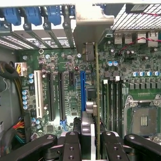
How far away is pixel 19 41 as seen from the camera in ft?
0.581

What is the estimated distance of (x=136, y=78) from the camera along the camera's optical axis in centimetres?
24.8

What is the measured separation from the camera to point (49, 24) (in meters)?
0.134

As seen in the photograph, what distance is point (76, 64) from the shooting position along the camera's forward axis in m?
0.245

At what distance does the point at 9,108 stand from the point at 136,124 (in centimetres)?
23.2

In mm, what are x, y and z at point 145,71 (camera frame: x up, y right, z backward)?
(17, 123, -248)

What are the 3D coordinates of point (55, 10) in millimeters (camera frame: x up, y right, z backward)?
(63, -23, -119)

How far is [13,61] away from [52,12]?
15.1cm

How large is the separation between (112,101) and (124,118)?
0.043 metres

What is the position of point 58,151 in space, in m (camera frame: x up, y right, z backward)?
(-0.051, -0.016, -0.093)

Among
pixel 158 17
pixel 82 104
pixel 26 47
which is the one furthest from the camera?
pixel 82 104

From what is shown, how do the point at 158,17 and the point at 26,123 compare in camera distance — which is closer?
the point at 158,17

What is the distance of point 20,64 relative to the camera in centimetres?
22.3

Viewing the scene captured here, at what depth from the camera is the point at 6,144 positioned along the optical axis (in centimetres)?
18.5

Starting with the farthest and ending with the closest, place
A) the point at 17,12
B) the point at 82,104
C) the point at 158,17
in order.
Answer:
the point at 82,104 → the point at 158,17 → the point at 17,12

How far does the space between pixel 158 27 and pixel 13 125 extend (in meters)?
0.273

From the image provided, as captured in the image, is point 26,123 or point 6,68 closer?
point 6,68

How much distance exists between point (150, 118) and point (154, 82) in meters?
0.070

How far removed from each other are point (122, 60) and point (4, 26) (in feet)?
0.630

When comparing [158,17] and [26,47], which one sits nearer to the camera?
[158,17]

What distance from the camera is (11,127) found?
0.204 meters

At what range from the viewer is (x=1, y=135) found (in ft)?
0.624

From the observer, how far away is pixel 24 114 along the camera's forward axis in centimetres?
23.8
